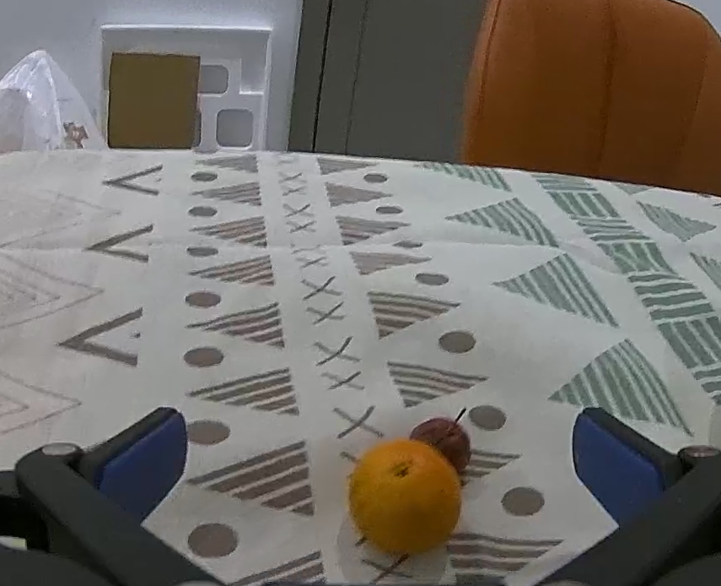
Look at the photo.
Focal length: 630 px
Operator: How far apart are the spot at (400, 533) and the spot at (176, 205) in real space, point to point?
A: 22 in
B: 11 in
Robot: B
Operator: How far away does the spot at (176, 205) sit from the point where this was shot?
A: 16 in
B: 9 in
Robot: A
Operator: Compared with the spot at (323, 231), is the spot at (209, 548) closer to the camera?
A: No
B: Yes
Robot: B
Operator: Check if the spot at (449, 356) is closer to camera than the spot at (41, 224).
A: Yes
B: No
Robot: A
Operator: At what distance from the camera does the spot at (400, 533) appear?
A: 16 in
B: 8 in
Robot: B
